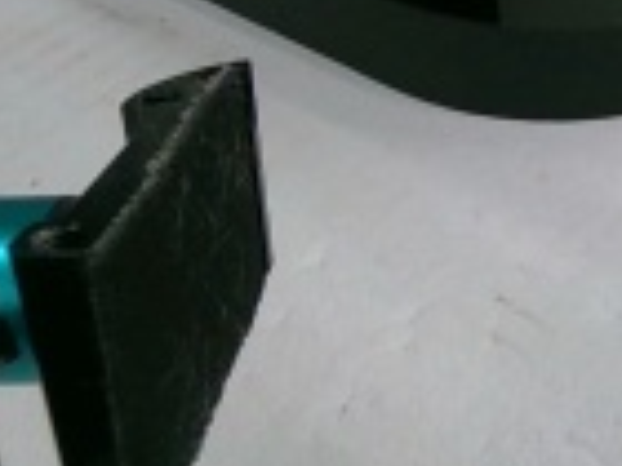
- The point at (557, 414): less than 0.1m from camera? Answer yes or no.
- No.
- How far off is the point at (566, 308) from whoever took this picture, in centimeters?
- Depth: 20.8cm.
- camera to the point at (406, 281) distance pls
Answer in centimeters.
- Roughly 22.0cm.
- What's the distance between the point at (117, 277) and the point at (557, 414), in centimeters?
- That's roughly 13.1cm.
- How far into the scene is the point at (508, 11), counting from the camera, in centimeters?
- Around 29.8cm.
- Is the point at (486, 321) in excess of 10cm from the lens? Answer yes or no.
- Yes.
